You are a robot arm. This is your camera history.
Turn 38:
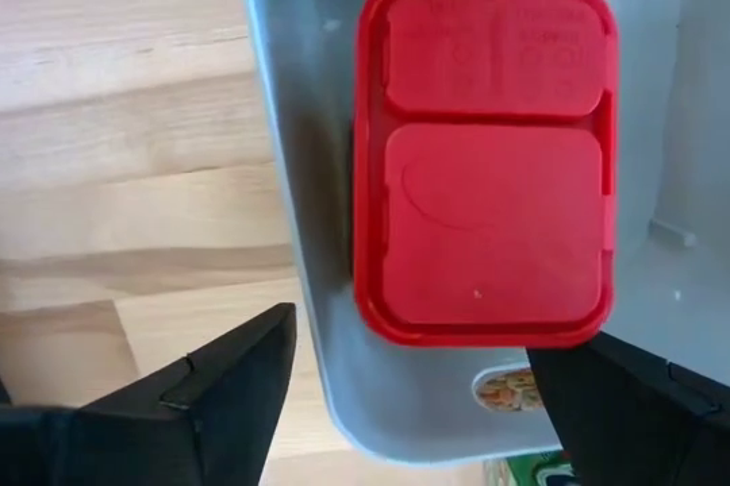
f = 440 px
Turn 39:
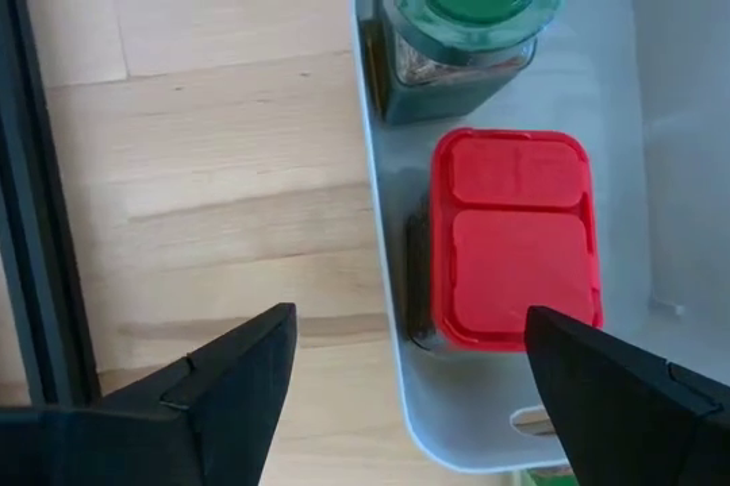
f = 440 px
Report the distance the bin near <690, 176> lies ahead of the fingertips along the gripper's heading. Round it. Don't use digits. Three inches
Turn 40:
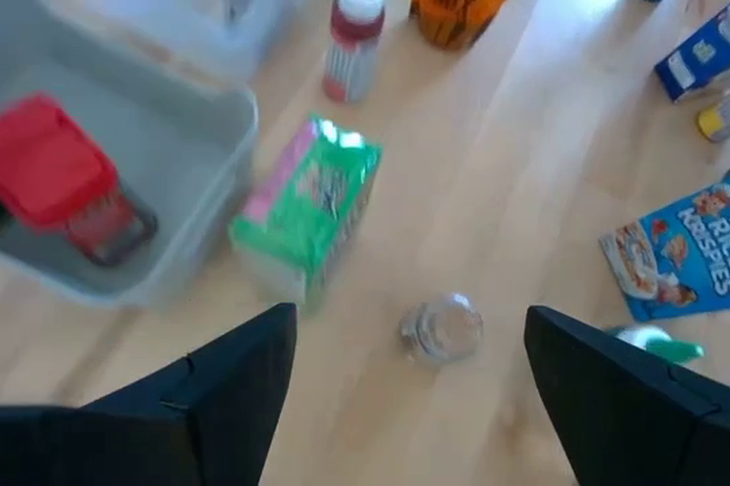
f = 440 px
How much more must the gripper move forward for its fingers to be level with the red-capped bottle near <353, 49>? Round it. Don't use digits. Nine inches
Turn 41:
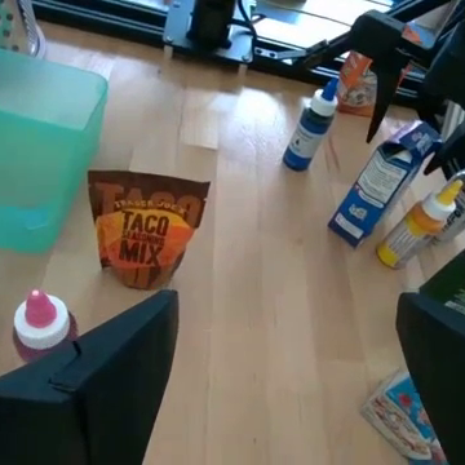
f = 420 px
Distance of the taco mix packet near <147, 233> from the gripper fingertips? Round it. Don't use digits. Nine inches
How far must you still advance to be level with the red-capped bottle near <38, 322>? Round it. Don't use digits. Four inches
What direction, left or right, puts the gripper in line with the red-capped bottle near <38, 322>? Left
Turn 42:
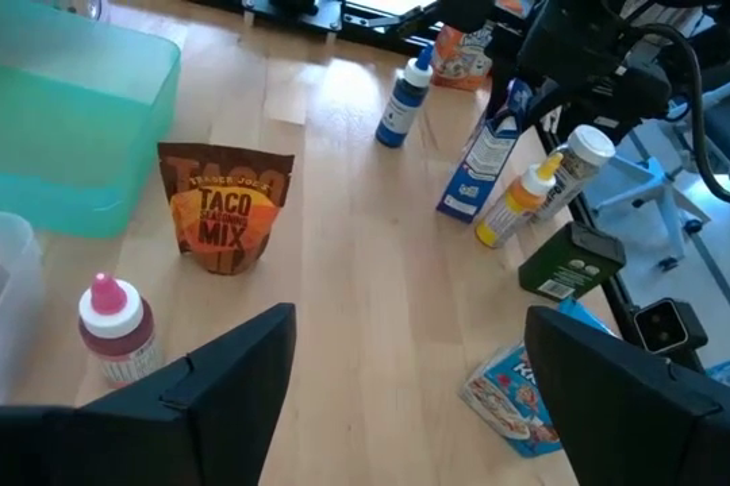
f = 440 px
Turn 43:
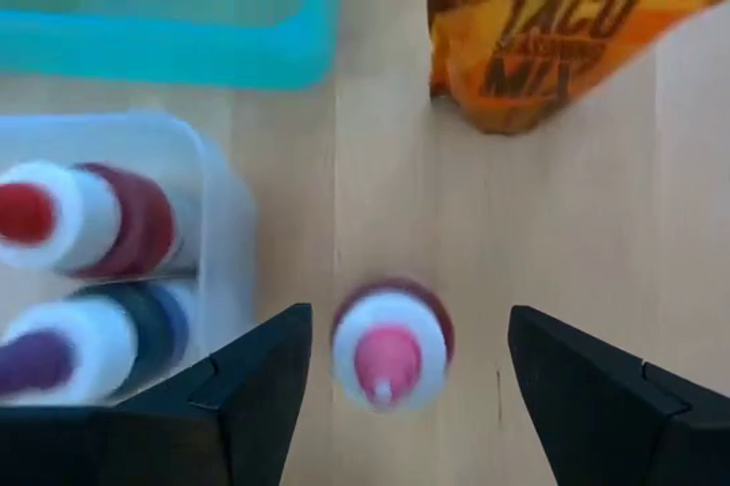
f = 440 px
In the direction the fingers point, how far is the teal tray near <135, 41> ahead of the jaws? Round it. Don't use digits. Three inches
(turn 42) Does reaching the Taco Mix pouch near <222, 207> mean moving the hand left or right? Left
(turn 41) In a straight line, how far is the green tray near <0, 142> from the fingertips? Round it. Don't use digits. Sixteen inches
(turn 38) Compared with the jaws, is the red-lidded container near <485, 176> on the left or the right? Right
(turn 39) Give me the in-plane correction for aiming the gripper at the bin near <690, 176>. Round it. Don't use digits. Right by five inches, up by one inch
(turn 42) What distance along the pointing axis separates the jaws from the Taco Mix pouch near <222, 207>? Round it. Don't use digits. Eight inches
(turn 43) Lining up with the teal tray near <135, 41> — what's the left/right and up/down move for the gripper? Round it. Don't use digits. Left by four inches, up by three inches
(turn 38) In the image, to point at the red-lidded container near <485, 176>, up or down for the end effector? Up
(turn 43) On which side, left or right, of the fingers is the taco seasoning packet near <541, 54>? Right
